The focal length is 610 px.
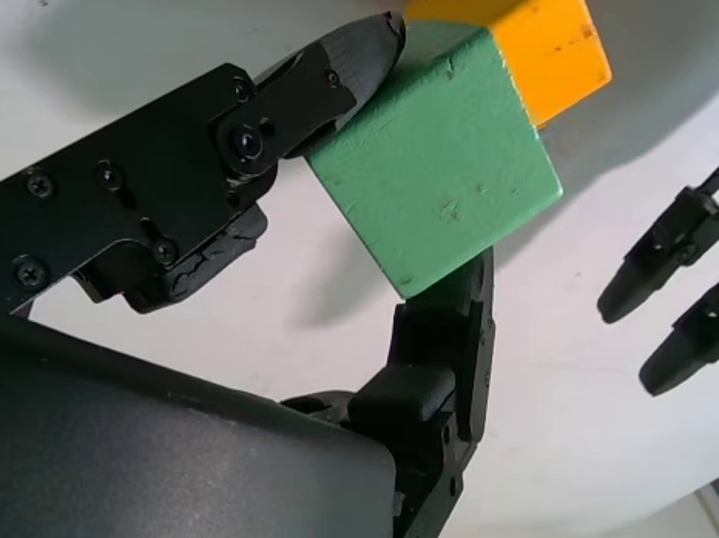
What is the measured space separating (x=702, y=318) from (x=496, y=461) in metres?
0.298

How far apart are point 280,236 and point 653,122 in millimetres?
215

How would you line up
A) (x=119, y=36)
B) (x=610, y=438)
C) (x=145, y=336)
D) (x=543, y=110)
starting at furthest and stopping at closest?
(x=610, y=438) > (x=145, y=336) > (x=119, y=36) > (x=543, y=110)

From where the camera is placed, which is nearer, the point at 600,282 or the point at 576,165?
the point at 576,165

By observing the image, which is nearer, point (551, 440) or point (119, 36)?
point (119, 36)

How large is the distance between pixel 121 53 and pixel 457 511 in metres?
0.547

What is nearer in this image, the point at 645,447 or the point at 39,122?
the point at 39,122

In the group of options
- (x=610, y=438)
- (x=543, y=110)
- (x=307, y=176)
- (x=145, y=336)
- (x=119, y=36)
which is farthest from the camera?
(x=610, y=438)

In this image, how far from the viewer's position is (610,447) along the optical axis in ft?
1.900

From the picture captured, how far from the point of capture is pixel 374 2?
10.45 inches

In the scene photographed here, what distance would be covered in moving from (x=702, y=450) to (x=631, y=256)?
1.260ft

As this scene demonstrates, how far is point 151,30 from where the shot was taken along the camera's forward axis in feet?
0.852

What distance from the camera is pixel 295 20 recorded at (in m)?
0.266

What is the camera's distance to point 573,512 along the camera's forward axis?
67.5cm

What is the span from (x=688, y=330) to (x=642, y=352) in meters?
0.164

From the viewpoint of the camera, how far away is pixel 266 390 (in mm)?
450

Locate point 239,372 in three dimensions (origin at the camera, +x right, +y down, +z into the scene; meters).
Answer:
(-0.085, 0.074, 0.428)

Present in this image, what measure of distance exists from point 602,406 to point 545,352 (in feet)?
0.361

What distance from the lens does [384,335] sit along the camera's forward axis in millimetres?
419

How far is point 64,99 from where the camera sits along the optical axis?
273 millimetres

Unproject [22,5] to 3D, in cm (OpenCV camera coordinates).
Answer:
(-13.6, -10.7, 24.5)

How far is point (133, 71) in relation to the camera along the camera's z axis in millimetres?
271

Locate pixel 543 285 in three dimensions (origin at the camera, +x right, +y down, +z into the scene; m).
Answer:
(0.123, 0.012, 0.408)
